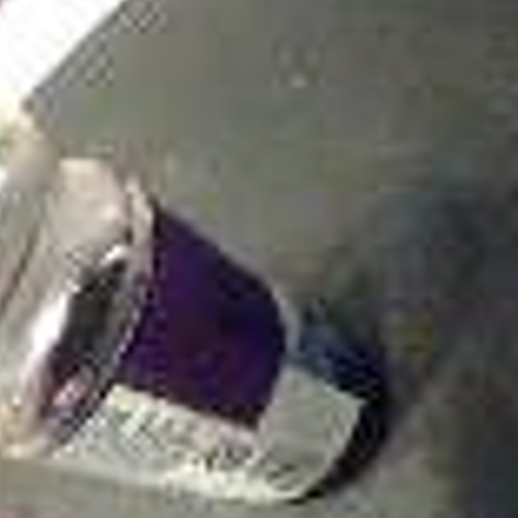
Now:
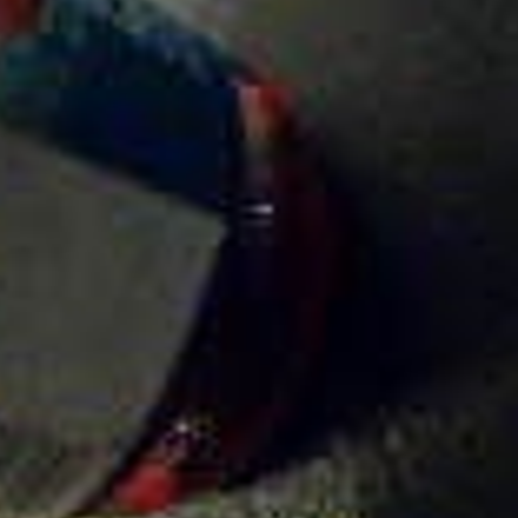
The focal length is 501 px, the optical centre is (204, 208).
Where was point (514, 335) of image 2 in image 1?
[415, 439]
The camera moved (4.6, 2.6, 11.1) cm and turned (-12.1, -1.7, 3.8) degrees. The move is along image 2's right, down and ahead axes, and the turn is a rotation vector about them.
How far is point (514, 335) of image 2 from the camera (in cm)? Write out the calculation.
In image 1: (415, 439)
Lens distortion: too large to triangulate
Estimated depth ~ 4.0 cm
